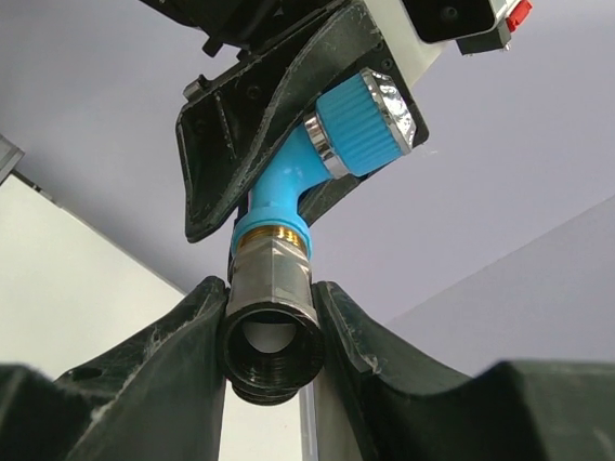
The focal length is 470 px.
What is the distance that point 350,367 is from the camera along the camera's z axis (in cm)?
8.0

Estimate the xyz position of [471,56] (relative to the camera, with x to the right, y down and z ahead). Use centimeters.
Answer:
(23.4, -24.9, 68.3)

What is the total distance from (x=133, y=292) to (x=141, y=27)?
41.4 centimetres

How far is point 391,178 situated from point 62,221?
54.4 cm

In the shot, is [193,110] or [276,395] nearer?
[276,395]

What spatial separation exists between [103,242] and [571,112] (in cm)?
78.4

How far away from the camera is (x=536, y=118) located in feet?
2.46

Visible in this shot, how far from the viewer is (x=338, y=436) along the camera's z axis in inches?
3.60

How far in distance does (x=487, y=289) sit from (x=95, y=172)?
73.7cm

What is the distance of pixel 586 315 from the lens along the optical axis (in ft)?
2.49

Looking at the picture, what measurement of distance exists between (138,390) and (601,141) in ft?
2.93

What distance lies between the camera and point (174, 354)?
0.273 ft

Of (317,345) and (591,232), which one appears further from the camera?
(591,232)

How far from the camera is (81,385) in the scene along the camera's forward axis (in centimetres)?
6.3

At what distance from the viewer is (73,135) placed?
27.81 inches

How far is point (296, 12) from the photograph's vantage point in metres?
0.28

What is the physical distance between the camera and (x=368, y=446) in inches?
2.55

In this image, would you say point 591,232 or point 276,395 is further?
point 591,232

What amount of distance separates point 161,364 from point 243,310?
0.03 metres

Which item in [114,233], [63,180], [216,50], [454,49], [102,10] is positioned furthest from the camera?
[114,233]

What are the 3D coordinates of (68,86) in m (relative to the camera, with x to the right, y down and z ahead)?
(-0.350, -0.212, 0.660)

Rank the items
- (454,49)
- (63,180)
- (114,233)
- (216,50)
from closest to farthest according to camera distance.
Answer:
(216,50), (454,49), (63,180), (114,233)

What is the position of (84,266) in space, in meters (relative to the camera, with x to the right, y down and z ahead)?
(-0.349, 0.057, 0.709)
